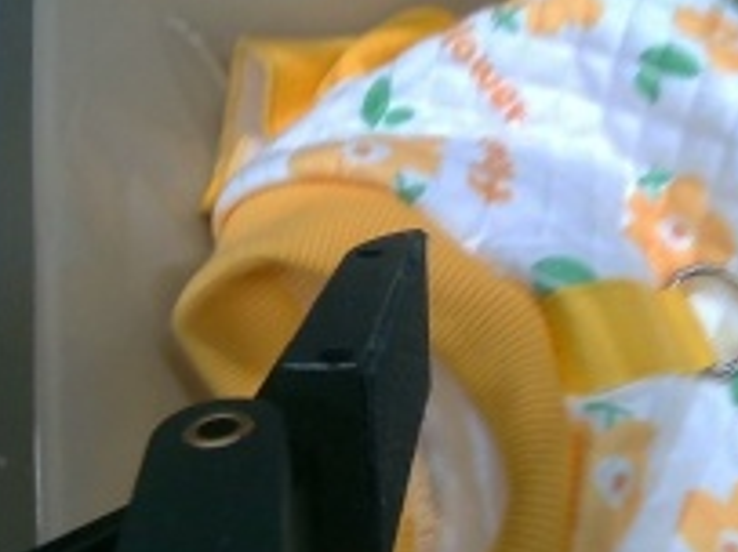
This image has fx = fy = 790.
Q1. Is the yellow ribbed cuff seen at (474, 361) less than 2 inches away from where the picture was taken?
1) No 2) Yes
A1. 1

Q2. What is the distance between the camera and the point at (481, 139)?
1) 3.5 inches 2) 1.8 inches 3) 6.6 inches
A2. 3

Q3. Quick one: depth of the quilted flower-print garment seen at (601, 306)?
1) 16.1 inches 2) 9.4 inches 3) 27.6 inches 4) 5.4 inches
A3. 4

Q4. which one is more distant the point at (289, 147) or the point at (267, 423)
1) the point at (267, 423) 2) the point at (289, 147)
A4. 2

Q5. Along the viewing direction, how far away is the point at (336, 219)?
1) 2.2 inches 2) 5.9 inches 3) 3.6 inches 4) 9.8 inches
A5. 2

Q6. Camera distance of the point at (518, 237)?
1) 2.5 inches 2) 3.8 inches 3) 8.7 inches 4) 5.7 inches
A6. 4

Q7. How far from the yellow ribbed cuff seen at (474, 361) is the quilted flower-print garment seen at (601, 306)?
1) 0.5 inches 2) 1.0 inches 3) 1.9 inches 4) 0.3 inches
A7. 2

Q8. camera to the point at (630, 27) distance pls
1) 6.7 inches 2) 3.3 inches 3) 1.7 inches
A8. 1

